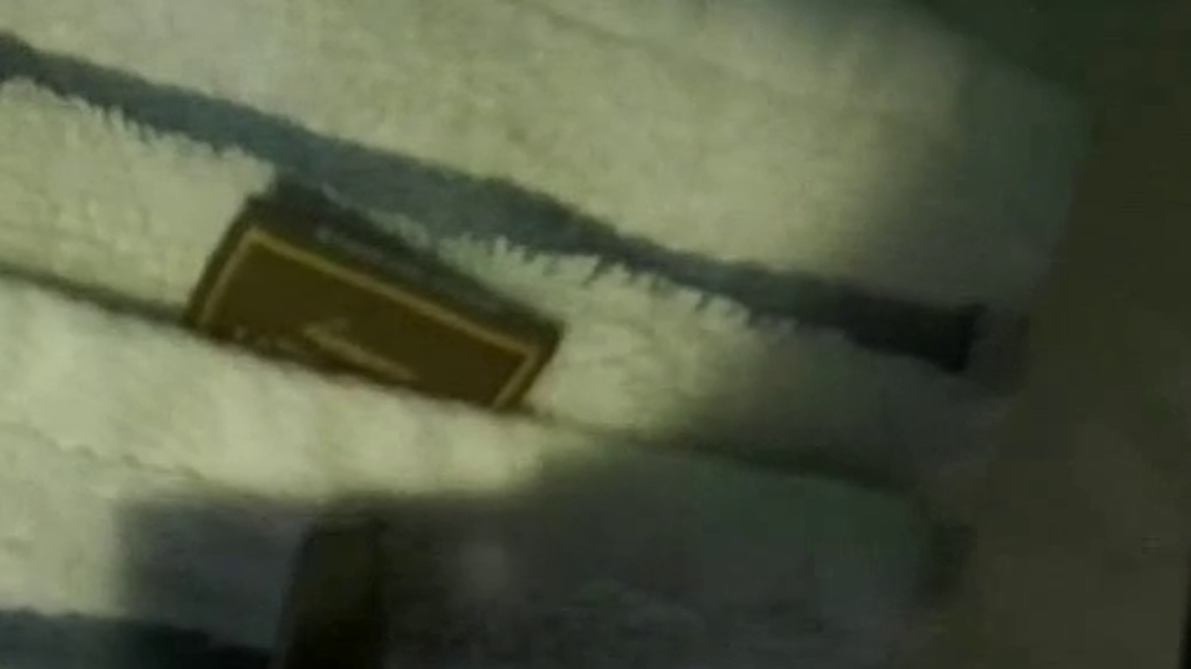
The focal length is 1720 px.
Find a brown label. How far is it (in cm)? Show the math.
Location: (317, 293)
Opposite edges: (216, 255), (544, 364)
Span in pixels = √((544 − 216)² + (364 − 255)²) = 346 px
Actual span ≈ 3.2 cm
Distance from the camera = focal length × actual span / span in pixels = 1720 × 3.2 / 346 = 15.9 cm
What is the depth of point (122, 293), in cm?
16.4
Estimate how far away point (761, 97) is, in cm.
16.2
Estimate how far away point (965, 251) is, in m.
0.166
